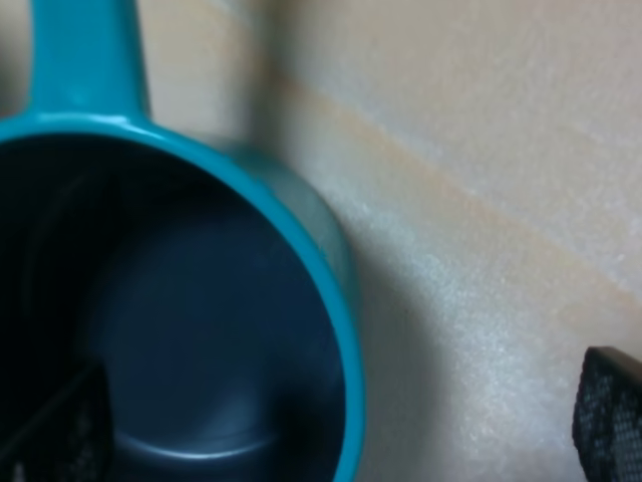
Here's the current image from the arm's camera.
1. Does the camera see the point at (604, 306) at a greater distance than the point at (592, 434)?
Yes
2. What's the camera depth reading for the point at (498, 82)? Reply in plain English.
About 16.1 centimeters.
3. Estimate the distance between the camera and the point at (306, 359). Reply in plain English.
The depth is 18.0 centimeters.
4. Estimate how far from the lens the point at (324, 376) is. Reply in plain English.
I'd say 18.0 centimeters.
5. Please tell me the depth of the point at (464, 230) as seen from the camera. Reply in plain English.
16.9 centimeters from the camera.
